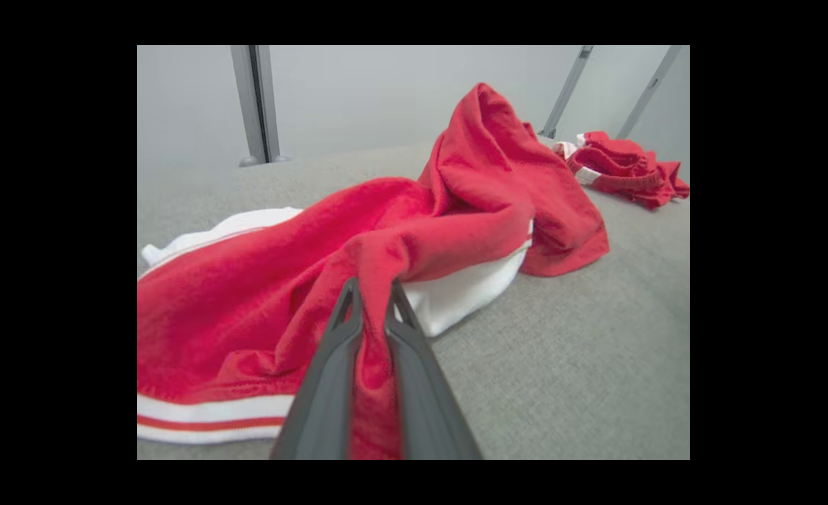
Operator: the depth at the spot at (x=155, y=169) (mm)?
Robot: 470
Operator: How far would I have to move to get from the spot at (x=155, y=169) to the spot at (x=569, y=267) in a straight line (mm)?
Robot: 670
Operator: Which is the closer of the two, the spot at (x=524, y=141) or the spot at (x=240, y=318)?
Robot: spot at (x=240, y=318)
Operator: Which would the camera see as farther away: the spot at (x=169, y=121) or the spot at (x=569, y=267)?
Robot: spot at (x=169, y=121)
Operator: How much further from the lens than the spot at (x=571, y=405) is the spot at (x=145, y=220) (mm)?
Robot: 48
